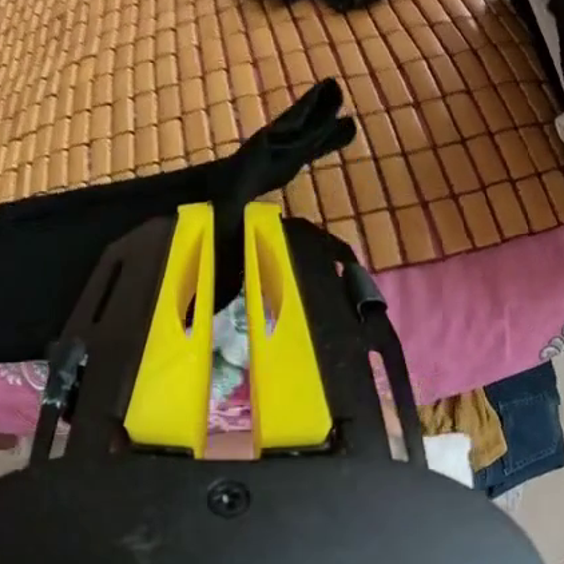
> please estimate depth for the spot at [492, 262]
About 0.246 meters.
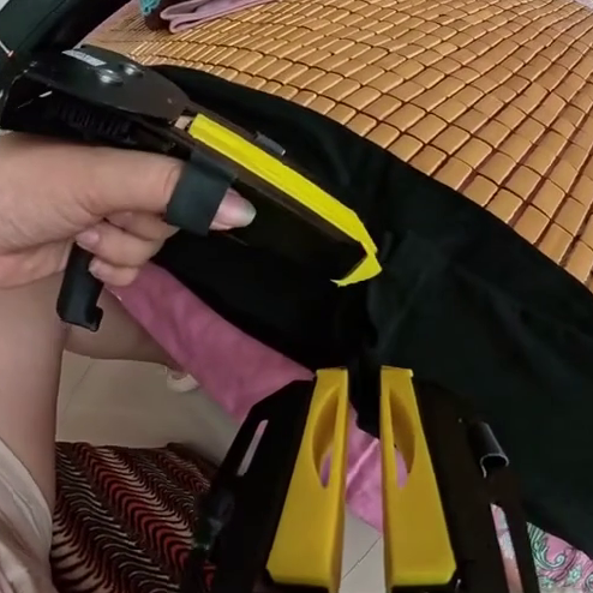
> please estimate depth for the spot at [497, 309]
About 0.198 meters.
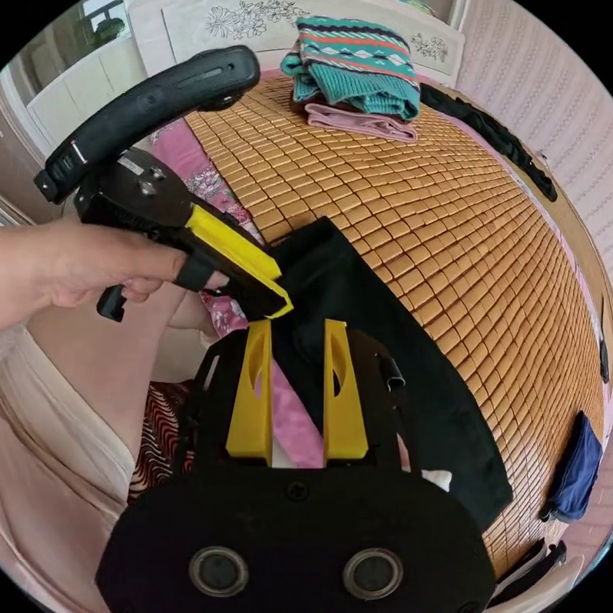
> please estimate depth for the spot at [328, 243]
About 0.267 meters.
